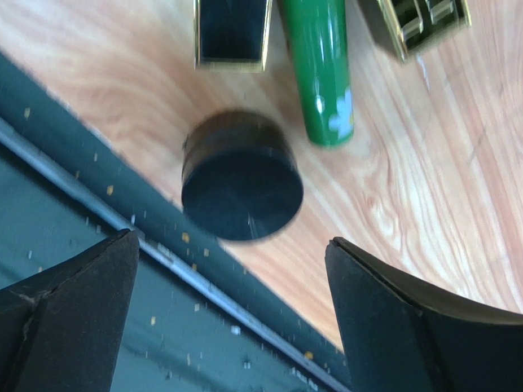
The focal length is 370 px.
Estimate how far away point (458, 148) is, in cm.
16.3
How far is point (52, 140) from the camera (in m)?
0.16
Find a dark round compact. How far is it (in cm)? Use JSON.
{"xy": [241, 178], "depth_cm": 12.8}
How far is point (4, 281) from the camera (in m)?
0.19
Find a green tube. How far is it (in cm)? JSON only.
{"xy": [313, 17], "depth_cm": 11.1}
